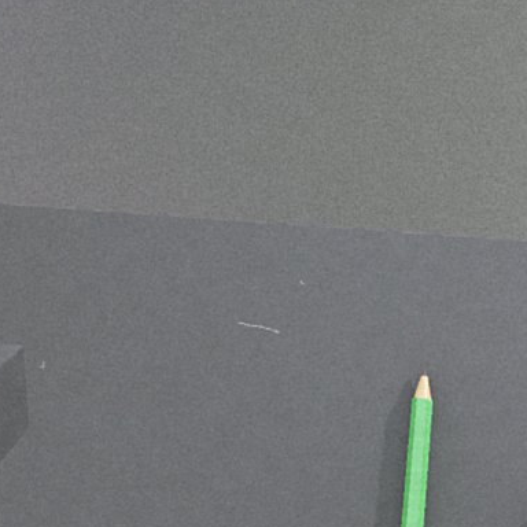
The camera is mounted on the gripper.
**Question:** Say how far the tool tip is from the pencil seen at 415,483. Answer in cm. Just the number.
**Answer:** 23.9

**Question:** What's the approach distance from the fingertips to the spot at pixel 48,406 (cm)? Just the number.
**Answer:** 26.1

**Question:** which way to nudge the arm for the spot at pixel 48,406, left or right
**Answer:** left

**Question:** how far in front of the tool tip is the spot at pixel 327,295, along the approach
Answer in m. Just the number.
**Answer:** 0.269

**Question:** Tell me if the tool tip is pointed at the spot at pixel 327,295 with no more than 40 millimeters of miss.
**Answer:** No

